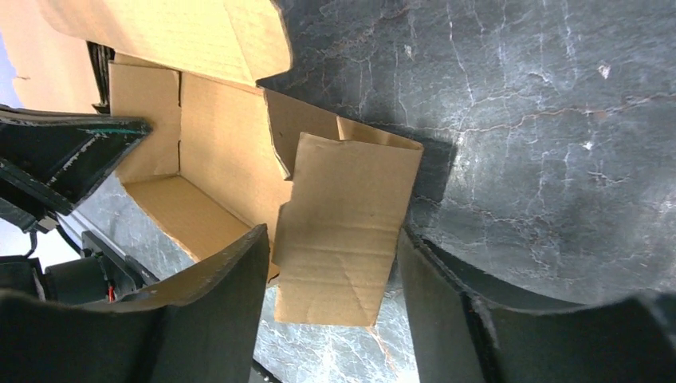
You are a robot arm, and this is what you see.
* **front-most of the spot at x=504, y=20, the spot at x=311, y=92:** the spot at x=504, y=20
* **farther from viewpoint the spot at x=194, y=80 vs the spot at x=626, y=184:** the spot at x=194, y=80
* **estimated depth of the spot at x=229, y=217:** 246 mm
* **the spot at x=264, y=286 distance from viewpoint:** 133 mm
* **range the spot at x=546, y=53 to the spot at x=504, y=20:** 20 mm
* **the spot at x=546, y=53 observed depth:** 121 mm
